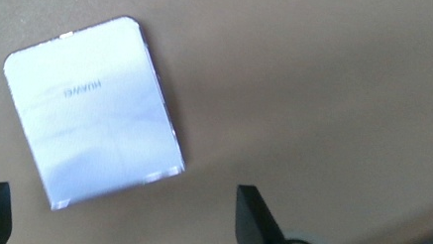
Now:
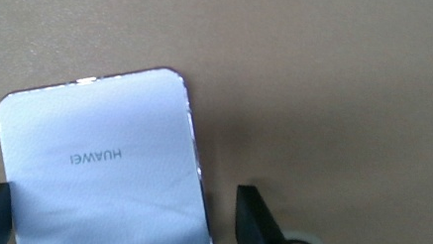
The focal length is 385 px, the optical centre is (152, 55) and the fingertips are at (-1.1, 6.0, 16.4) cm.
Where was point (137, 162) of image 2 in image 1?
[113, 88]
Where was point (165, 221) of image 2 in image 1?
[140, 127]
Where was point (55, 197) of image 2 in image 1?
[58, 123]
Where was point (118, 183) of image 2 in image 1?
[102, 105]
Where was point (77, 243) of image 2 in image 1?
[79, 153]
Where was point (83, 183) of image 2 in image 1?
[76, 109]
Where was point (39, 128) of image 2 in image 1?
[37, 75]
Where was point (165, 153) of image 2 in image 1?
[132, 78]
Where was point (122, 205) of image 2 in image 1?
[107, 121]
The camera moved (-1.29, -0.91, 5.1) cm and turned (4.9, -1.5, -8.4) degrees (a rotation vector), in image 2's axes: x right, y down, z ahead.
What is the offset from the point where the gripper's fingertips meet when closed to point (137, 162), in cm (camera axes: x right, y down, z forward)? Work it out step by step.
Same point in image 1: (113, 88)
Lens distortion: small
With the camera's turn undone = (113, 88) rotated by (-4.9, 1.5, 8.4) degrees = (116, 116)
Disparity in y = 116 - 162 = -46 px
Pixels from centre = 116 - 55 = 61 px
Depth = (focal length * move down - pixels from centre * move ahead) / disparity = (385 * (-0.91) - 61 * 5.1) / (-46) = (-350.35 - 311.1) / (-46) = -661.45 / (-46) = 14.4 cm
Right of the camera = (x - centre x) * depth / focal length = (137 - 152) * 14.4 / 385 = -0.6 cm
Down from the camera = (y - centre y) * depth / focal length = (162 - 55) * 14.4 / 385 = 4.0 cm
From the fingertips = (right, down, depth) - fingertips = (-0.6, 4.0, 14.4) - (-1.1, 6.0, 16.4) = (0.5, -2.0, -2.0) cm
If I closed now, would that point be between the fingertips? no
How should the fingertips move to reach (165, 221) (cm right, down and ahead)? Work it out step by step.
Same point in image 1: (140, 127)
Lens distortion: small
With the camera's turn undone = (140, 127) rotated by (-4.9, 1.5, 8.4) degrees = (137, 160)
Disparity in y = 160 - 221 = -61 px
Pixels from centre = 160 - 55 = 105 px
Depth = (focal length * move down - pixels from centre * move ahead) / disparity = (385 * (-0.91) - 105 * 5.1) / (-61) = (-350.35 - 535.5) / (-61) = -885.85 / (-61) = 14.5 cm
Right of the camera = (x - centre x) * depth / focal length = (165 - 152) * 14.5 / 385 = 0.5 cm
Down from the camera = (y - centre y) * depth / focal length = (221 - 55) * 14.5 / 385 = 6.3 cm
From the fingertips = (right, down, depth) - fingertips = (0.5, 6.3, 14.5) - (-1.1, 6.0, 16.4) = (1.6, 0.3, -1.9) cm
If I closed now, would that point be between the fingertips? yes
